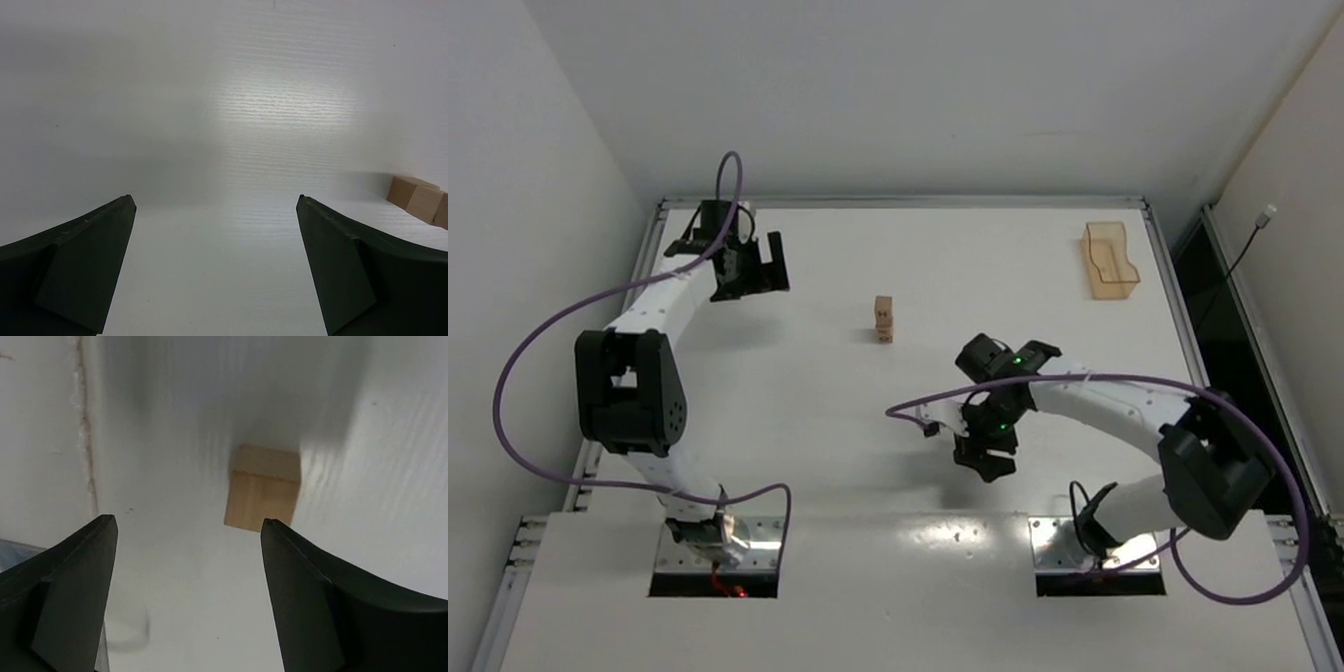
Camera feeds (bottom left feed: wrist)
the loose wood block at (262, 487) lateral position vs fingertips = Right: 3.2 centimeters.
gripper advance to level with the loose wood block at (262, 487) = 1.9 centimeters.
